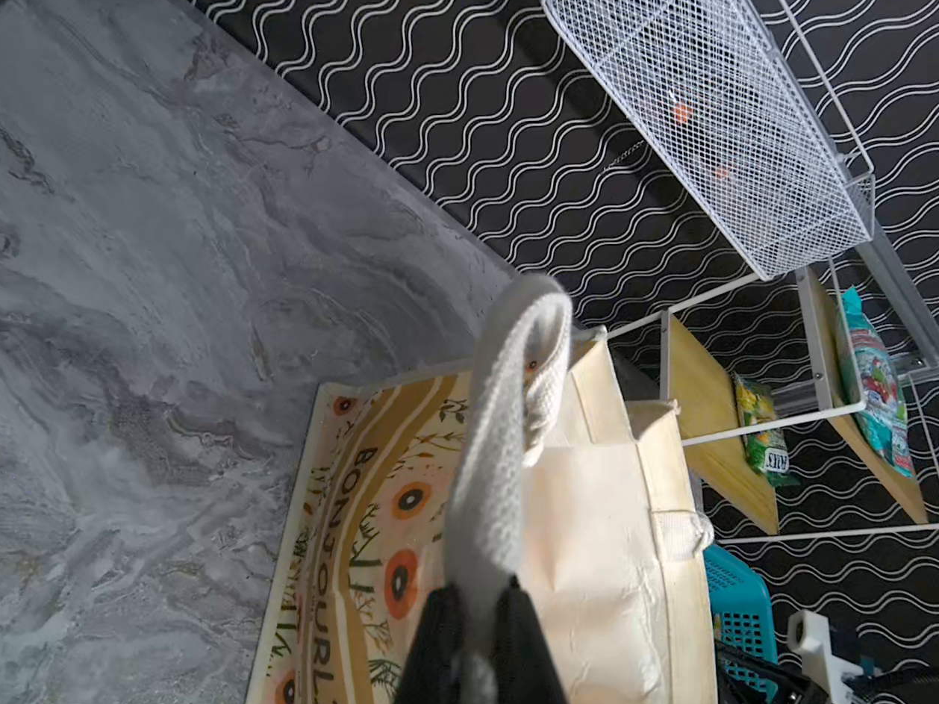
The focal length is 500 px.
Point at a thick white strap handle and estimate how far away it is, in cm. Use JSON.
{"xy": [529, 319], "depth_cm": 11.6}
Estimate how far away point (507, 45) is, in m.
0.554
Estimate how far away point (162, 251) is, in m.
0.440
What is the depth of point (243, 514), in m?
0.422
